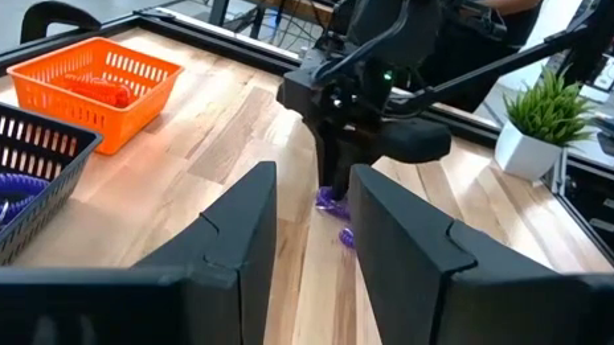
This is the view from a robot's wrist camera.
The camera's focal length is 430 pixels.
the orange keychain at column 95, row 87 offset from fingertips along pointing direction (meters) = 0.344
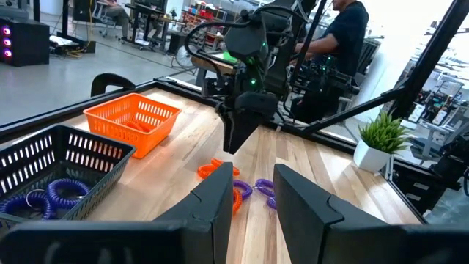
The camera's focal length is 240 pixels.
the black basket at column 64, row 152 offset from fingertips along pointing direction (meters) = 0.206
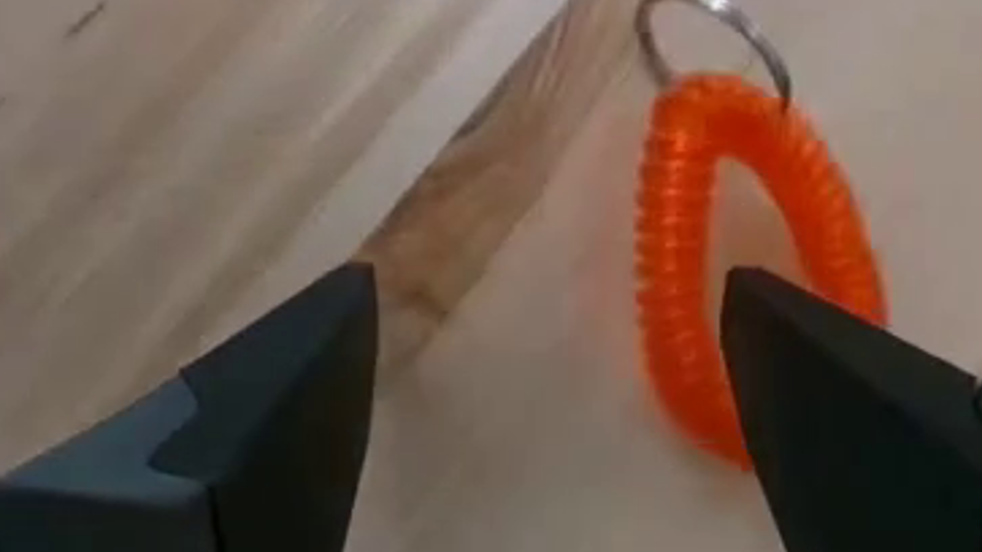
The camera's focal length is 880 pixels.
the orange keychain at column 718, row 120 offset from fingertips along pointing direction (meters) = 0.020
